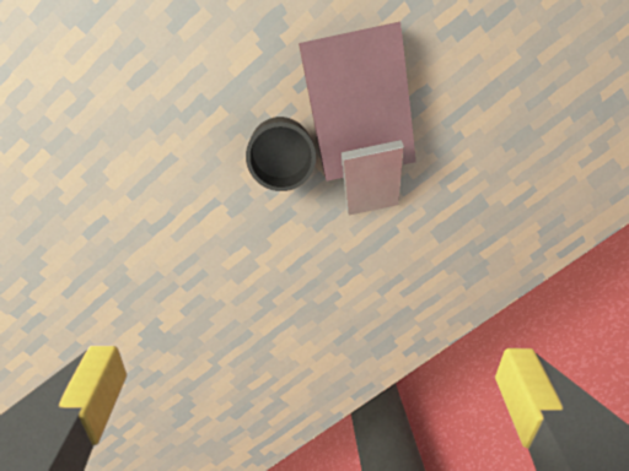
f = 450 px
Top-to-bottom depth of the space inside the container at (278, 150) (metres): 0.03 metres
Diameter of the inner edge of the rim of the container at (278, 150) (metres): 0.05 metres
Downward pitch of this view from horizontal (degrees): 67°
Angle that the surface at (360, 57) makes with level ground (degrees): 0°
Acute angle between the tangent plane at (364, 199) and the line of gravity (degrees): 53°
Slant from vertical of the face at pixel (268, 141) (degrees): 90°
